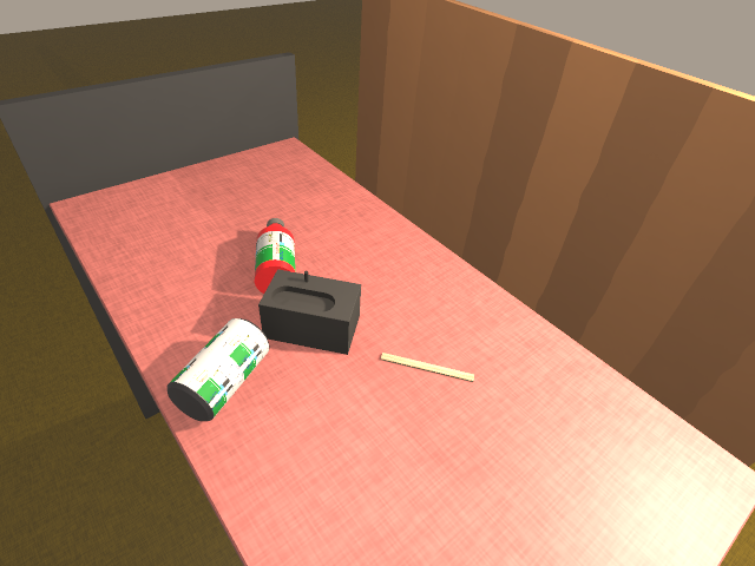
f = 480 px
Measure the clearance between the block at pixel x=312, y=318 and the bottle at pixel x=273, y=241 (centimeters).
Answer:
1.4 cm
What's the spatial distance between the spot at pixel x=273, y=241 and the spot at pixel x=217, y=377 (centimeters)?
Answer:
26.0 cm
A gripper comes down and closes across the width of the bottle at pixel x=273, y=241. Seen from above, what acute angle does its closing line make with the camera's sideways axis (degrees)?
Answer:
12°
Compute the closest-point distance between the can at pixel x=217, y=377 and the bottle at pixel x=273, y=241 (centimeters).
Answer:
9.4 cm
